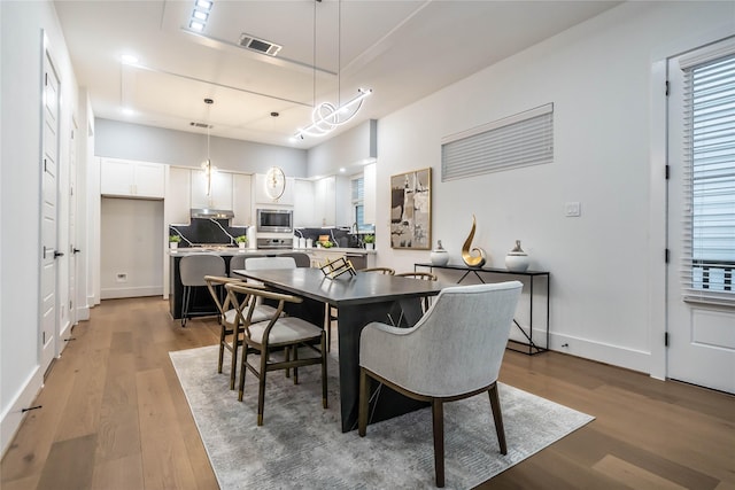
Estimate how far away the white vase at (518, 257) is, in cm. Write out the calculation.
Edge pixels: (518, 239), (518, 271)
Actual size: about 30.0 cm
Apparent size = 271 - 239 = 32 px
Focal length: about 370 px
Distance from the camera = focal length * actual size / apparent size = 370 * 30.0 / 32 = 346.9 cm
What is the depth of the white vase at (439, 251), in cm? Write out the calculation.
Edge pixels: (439, 239), (439, 266)
Actual size: about 30.4 cm
Apparent size = 266 - 239 = 27 px
Distance from the camera = focal length * actual size / apparent size = 370 * 30.4 / 27 = 416.6 cm
